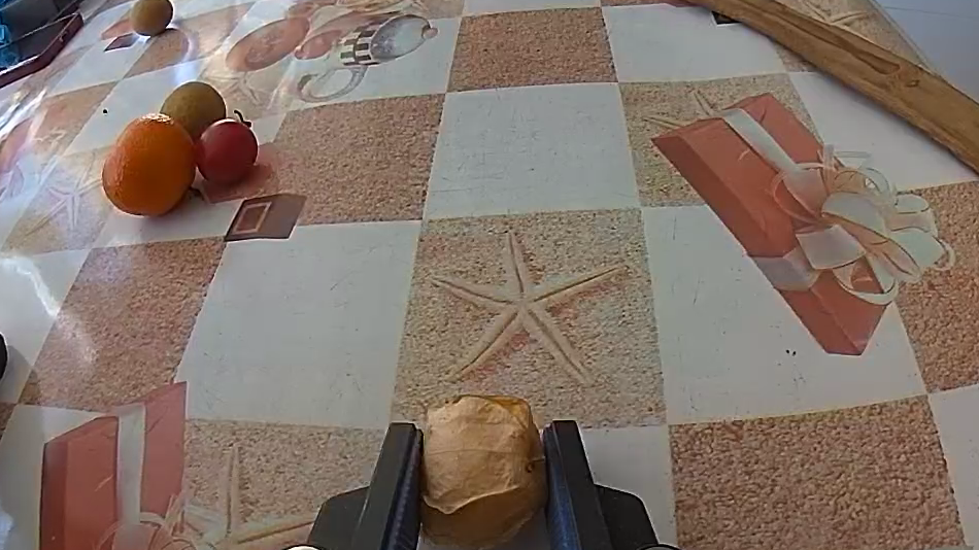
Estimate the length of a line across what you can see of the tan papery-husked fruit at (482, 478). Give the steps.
Physical span ≈ 2.7 cm
Opposite edges: (482, 394), (482, 548)
Span in pixels = 548 - 394 = 154 px
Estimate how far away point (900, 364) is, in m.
0.13
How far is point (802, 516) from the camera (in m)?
0.11
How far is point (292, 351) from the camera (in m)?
0.16
